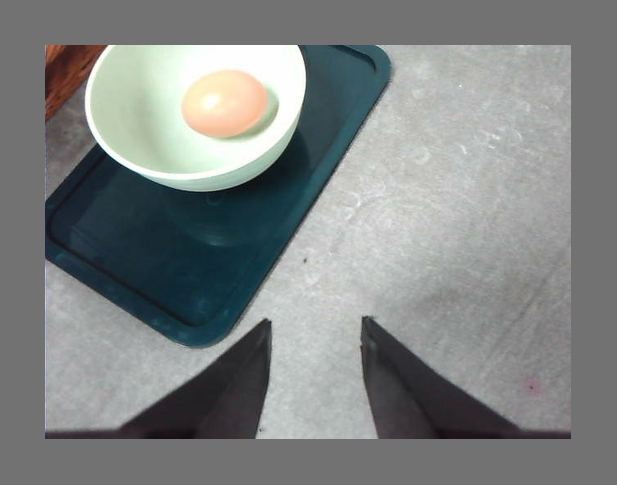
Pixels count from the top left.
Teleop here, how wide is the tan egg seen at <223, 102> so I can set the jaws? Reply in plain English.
Maybe 0.058 m.
